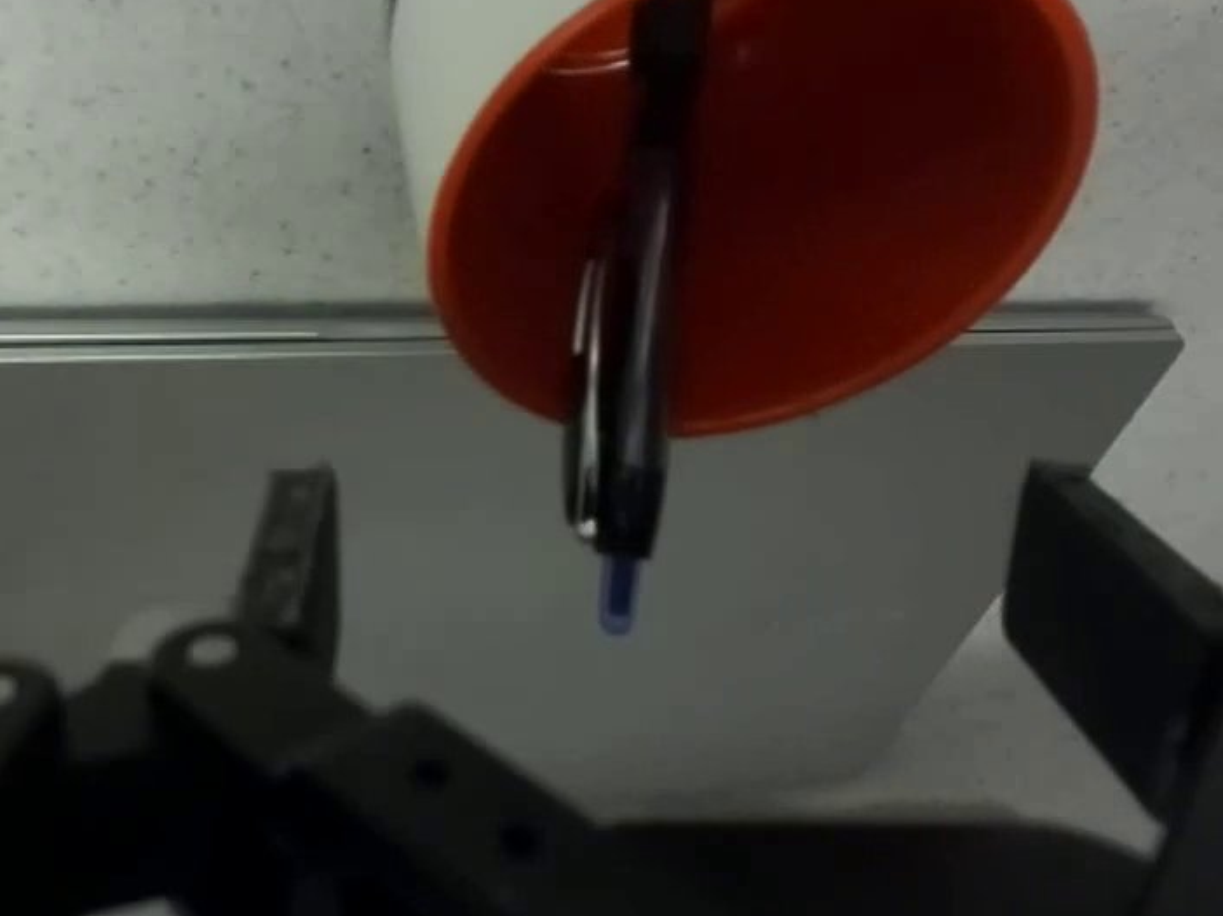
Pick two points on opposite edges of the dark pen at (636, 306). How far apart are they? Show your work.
Real span ~ 1.3 cm
Endpoints: (579, 301), (671, 310)
Apparent span = sqrt((671 - 579)**2 + (310 - 301)**2) = 92 px
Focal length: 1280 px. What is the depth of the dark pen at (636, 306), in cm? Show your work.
Depth = focal length * real span / apparent span = 1280 * 1.3 / 92 = 18.1 cm
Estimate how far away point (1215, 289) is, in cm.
32.7
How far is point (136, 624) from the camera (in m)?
0.345
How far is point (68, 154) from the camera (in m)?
0.254
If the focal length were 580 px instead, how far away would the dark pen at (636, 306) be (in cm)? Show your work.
Depth = focal length * real span / apparent span = 580 * 1.3 / 92 = 8.2 cm
